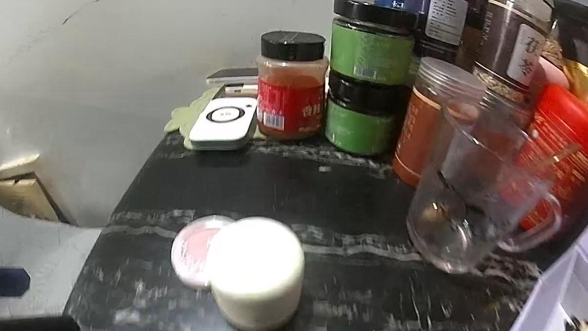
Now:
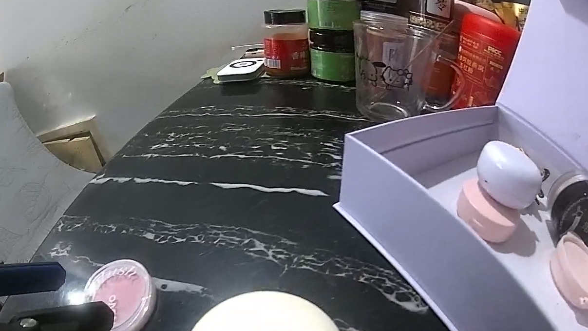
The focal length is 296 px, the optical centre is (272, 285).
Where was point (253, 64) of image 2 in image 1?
[240, 116]
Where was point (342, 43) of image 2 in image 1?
[378, 101]
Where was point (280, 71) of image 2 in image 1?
[283, 133]
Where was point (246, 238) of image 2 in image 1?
out of view
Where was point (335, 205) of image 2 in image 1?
out of view
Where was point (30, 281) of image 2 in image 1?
moved
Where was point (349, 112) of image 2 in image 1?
[394, 235]
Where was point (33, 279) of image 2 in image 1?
moved
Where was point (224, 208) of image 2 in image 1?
out of view
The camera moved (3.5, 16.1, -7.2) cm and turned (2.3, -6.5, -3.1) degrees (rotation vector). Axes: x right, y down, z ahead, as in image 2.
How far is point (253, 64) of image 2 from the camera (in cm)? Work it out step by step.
In image 1: (240, 116)
Lens distortion: too large to triangulate
Depth by eye ≈ 34.3 cm
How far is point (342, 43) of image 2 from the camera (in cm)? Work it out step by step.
In image 1: (378, 101)
Lens distortion: too large to triangulate
Depth by eye ≈ 26.9 cm
